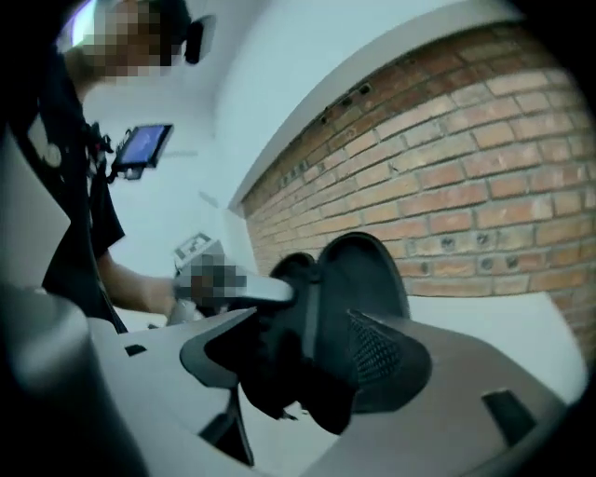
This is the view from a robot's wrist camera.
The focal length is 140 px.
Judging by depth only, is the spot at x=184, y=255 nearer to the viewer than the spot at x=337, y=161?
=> Yes.
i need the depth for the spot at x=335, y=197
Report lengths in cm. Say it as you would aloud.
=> Fifty-one centimetres.
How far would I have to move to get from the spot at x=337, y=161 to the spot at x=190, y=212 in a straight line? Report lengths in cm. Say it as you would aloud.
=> One hundred thirty-five centimetres.
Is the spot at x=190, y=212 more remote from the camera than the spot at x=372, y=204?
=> Yes.
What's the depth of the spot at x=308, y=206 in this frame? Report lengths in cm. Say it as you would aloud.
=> Sixty-two centimetres.
